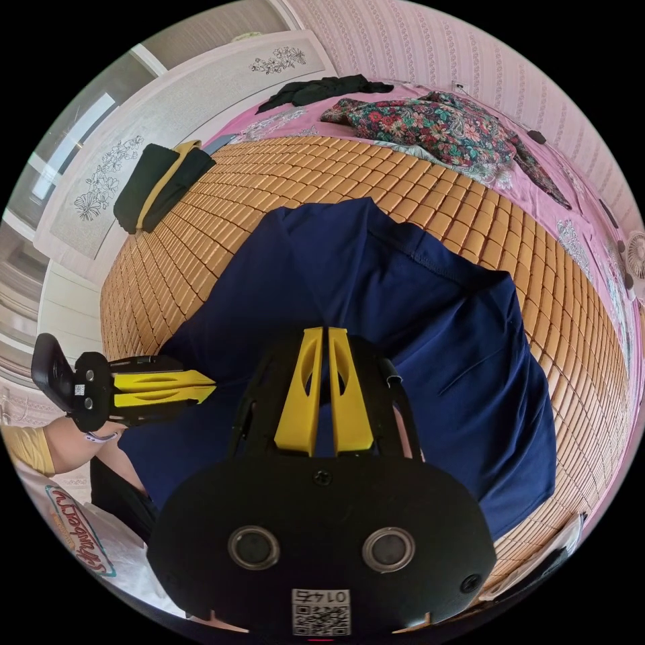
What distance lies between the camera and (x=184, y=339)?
0.226m

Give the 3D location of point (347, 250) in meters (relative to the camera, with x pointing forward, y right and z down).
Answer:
(0.200, 0.029, -0.087)

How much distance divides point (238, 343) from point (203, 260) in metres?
0.176

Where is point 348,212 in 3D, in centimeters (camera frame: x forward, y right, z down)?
(20.3, 3.3, -14.0)

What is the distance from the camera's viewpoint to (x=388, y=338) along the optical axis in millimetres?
174

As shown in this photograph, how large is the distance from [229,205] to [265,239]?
0.175 meters

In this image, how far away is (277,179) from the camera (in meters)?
0.279

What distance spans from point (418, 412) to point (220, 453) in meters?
0.225

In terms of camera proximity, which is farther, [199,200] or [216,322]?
[199,200]

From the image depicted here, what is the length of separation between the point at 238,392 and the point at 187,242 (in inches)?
12.78

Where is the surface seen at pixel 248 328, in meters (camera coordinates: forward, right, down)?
(0.207, -0.083, 0.000)

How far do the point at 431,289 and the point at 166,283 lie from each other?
43.9 centimetres

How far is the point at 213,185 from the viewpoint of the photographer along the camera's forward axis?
0.354 m

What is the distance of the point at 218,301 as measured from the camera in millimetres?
225

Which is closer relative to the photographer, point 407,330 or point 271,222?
point 407,330

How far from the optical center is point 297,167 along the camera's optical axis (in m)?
0.276

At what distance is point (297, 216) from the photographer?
0.720ft

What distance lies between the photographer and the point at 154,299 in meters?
0.296

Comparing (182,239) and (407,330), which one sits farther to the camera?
(182,239)

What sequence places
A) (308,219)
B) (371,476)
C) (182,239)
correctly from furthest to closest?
(182,239) → (308,219) → (371,476)

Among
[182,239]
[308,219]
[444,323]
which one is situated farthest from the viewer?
[182,239]

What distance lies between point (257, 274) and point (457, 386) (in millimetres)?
247

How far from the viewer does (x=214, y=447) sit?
18.5 centimetres
